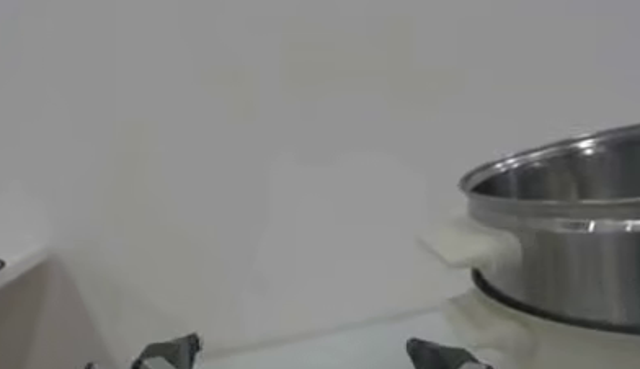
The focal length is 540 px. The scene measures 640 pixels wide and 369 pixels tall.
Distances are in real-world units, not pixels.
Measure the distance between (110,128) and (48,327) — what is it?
29.2cm

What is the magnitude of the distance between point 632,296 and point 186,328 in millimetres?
575

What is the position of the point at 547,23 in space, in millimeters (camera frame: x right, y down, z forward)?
(279, -197, 692)

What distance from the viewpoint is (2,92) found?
678 millimetres

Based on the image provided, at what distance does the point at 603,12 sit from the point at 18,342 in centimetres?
87.8

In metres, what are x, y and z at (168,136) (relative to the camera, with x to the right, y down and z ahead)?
(-0.198, -0.062, 0.695)

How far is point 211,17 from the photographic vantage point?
682mm

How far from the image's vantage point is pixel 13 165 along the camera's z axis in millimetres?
687

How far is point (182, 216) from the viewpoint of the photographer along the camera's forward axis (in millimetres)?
707

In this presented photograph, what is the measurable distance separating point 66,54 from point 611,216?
644 millimetres

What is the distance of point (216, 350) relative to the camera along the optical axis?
2.385 feet

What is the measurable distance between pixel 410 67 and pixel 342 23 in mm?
103

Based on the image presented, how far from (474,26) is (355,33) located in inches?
5.83

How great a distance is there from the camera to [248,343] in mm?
730

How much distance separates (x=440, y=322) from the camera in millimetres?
691

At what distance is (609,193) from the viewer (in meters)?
0.512

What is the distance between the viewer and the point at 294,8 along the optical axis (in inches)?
26.97

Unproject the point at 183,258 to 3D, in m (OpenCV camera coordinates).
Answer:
(-0.186, 0.101, 0.713)
